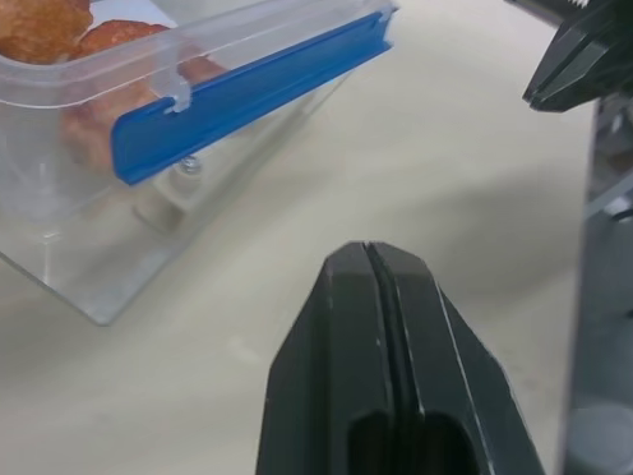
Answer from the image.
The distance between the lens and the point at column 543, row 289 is 292 mm.
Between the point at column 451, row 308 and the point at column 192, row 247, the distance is 159 mm.
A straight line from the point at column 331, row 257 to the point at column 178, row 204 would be 151 mm long.
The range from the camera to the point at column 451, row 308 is 72 mm.
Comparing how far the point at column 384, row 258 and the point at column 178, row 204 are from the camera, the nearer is the point at column 384, row 258.
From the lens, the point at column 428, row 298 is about 73 mm away.
